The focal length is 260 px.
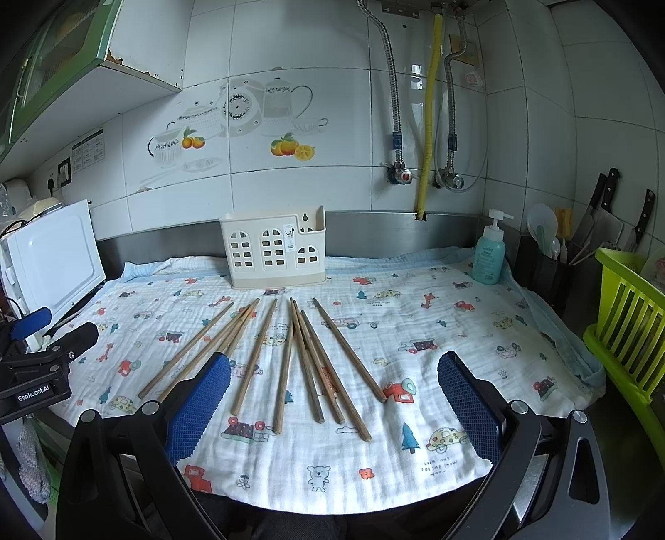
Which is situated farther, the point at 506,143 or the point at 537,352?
the point at 506,143

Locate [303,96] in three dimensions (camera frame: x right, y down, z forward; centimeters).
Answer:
(-6.4, -41.7, 46.1)

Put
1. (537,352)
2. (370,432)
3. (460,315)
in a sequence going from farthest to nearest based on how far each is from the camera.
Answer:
(460,315) > (537,352) > (370,432)

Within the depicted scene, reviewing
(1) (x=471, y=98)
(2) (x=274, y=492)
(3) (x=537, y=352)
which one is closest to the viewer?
(2) (x=274, y=492)

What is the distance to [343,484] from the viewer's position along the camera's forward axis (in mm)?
167

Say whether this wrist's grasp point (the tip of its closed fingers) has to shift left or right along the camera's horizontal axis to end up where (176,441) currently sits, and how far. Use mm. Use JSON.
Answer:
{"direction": "left", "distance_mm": 49}

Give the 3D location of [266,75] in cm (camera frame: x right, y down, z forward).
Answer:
(-14.8, -47.1, 42.7)

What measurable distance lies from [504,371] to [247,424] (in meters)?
0.315

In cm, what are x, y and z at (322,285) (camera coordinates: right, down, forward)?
(-1.7, 0.5, 49.3)

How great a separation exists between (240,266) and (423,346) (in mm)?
350

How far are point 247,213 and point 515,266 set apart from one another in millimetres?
587

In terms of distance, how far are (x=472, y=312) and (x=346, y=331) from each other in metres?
0.221

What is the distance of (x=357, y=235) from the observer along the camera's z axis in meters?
0.593

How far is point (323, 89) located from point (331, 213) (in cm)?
29.9

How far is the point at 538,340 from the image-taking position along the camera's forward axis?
306 millimetres

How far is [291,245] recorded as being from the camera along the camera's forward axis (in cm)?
45.4

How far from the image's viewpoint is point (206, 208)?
0.556m

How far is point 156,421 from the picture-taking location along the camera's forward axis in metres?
0.056

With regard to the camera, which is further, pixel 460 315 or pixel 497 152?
pixel 497 152

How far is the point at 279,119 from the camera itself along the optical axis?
1.577ft

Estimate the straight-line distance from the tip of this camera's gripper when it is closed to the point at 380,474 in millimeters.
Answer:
143

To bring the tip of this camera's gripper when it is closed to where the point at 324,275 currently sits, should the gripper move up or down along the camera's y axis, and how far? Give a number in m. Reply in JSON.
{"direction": "up", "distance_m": 0.051}

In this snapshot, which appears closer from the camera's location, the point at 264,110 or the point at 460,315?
the point at 460,315

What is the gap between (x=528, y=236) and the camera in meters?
0.433

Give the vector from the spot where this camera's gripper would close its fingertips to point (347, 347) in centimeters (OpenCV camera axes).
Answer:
(2.0, 4.8, 19.7)

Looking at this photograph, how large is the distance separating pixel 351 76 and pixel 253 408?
2.134 feet

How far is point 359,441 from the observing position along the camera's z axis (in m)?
0.207
